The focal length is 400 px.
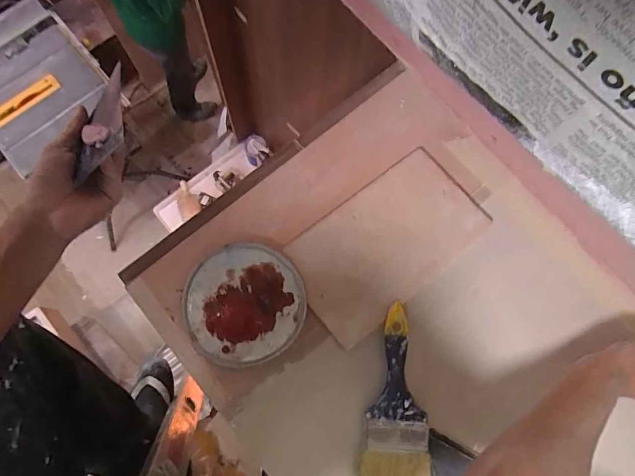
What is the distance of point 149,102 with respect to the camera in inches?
89.12

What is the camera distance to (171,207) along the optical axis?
1638mm

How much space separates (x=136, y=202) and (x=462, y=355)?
86.03 inches

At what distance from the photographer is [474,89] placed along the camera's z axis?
18.1cm

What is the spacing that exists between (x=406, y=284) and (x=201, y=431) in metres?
2.050

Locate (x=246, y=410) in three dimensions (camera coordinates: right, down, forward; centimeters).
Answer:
(-9.0, 21.8, 49.3)

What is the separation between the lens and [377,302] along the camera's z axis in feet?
1.669

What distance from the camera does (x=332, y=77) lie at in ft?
4.181

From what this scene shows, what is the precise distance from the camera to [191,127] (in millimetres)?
2440

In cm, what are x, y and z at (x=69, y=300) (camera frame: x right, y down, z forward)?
(-141.9, 35.8, 222.1)

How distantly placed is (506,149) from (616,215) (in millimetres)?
459

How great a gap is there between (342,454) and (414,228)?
0.296 meters

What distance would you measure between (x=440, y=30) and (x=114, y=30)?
201.5cm

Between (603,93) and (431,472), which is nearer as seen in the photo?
(603,93)

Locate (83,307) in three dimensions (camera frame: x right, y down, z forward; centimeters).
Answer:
(-132.6, 39.4, 220.6)

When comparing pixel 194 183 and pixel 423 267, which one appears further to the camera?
pixel 194 183

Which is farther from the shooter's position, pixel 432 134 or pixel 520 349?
pixel 432 134

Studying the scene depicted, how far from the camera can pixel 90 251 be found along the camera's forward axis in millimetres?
2252

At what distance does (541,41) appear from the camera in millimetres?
129

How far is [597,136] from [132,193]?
2464mm

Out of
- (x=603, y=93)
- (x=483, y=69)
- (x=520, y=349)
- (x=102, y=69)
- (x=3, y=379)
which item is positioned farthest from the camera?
(x=102, y=69)

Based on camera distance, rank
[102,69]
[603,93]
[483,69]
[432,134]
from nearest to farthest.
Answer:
[603,93] → [483,69] → [432,134] → [102,69]

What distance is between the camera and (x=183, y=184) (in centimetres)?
169.2
